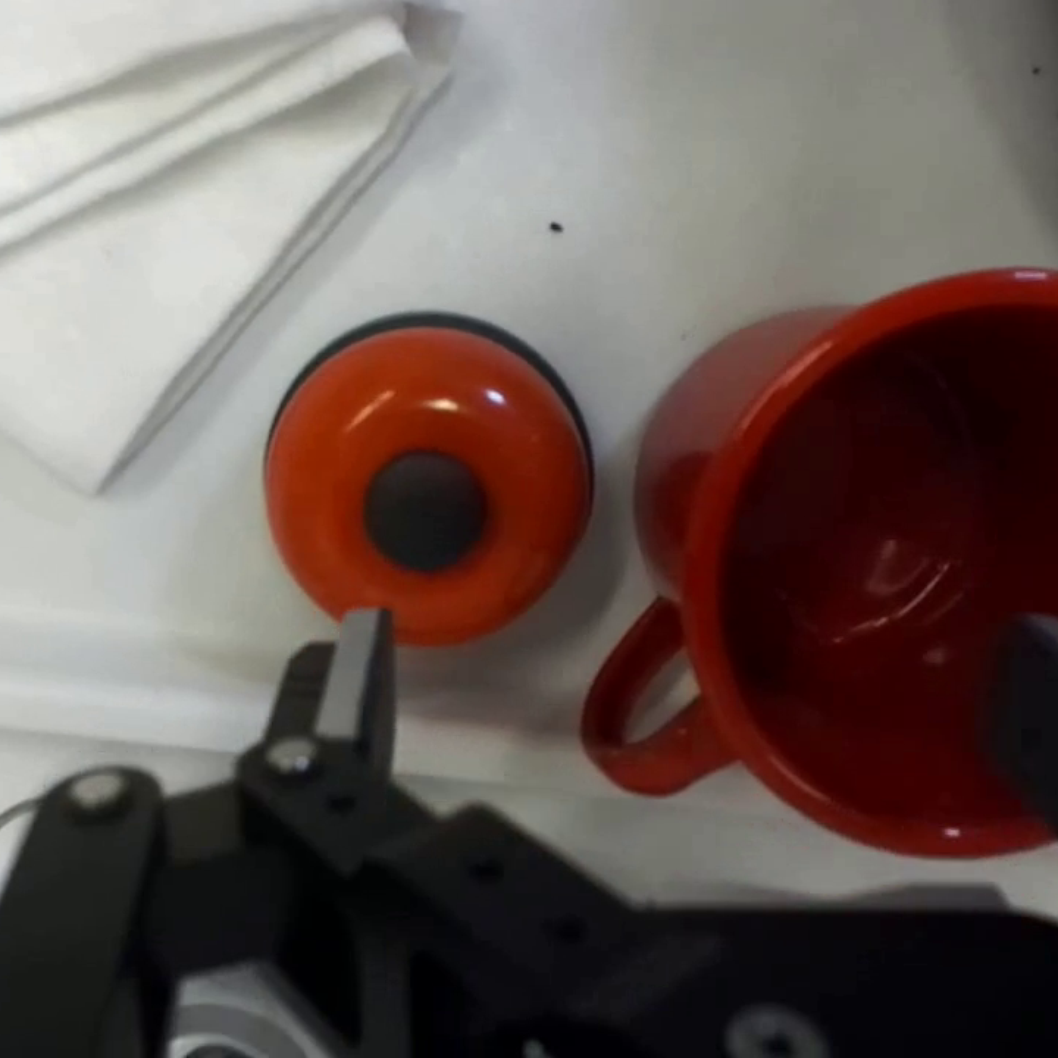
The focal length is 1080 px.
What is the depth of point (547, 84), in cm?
22.4
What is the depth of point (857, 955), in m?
0.092
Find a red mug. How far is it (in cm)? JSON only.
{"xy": [967, 453], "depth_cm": 23.4}
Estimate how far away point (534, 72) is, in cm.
22.4
